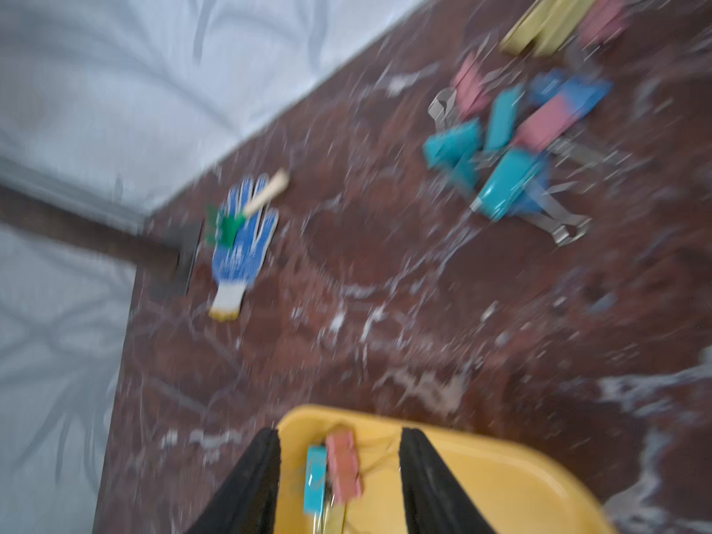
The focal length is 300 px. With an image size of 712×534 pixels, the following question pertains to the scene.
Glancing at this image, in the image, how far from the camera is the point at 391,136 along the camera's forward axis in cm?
37.8

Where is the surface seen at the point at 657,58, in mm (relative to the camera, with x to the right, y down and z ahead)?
(240, -155, 256)

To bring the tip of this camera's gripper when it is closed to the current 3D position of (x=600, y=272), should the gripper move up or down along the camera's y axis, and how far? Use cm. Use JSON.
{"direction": "up", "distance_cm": 4.8}

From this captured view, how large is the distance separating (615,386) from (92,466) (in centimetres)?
83.7

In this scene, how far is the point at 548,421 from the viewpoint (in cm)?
22.8

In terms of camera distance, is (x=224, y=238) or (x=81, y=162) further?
(x=81, y=162)

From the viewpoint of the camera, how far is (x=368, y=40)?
0.48 meters

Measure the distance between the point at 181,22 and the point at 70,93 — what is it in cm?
24.3

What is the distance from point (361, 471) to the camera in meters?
0.28

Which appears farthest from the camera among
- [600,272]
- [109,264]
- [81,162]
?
[109,264]

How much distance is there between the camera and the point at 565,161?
270mm

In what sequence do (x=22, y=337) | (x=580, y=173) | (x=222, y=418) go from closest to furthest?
(x=580, y=173), (x=222, y=418), (x=22, y=337)

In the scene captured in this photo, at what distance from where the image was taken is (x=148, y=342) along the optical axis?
21.88 inches

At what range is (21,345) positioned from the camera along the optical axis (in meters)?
0.53

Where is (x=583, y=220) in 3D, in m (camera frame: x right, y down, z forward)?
(0.181, -0.035, 0.252)

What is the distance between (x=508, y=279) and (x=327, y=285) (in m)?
0.20

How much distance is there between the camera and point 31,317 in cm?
54.6

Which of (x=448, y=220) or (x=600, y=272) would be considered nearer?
(x=600, y=272)

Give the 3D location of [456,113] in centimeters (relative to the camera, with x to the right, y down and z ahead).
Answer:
(11.0, -15.8, 33.9)

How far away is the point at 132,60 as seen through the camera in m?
0.45

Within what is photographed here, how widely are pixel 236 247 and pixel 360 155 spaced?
0.24m

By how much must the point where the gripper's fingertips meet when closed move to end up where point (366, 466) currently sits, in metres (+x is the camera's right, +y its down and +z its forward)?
(0.014, 0.123, 0.186)

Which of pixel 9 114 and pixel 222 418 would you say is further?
pixel 9 114

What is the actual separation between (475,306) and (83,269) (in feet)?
2.63

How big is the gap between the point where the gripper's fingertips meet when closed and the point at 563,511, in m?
0.21

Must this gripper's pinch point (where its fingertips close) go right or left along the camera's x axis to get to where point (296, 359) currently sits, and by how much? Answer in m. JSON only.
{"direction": "left", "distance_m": 0.068}

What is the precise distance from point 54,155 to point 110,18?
0.34 metres
